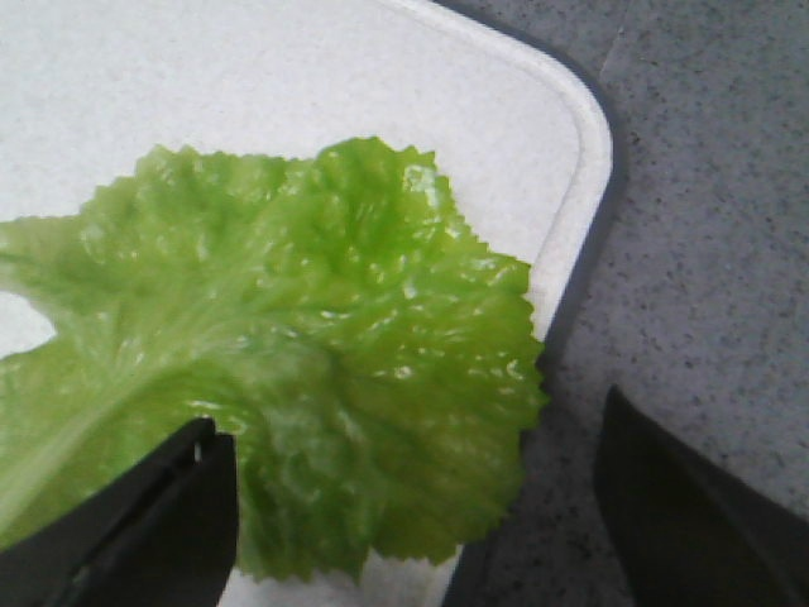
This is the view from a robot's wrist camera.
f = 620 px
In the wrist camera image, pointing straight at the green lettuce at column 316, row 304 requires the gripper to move up.
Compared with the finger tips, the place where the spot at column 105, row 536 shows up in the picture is lower.
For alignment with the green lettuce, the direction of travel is left.
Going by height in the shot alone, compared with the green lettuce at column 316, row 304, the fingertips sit lower.
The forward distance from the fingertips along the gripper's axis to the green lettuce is 3.4 cm.
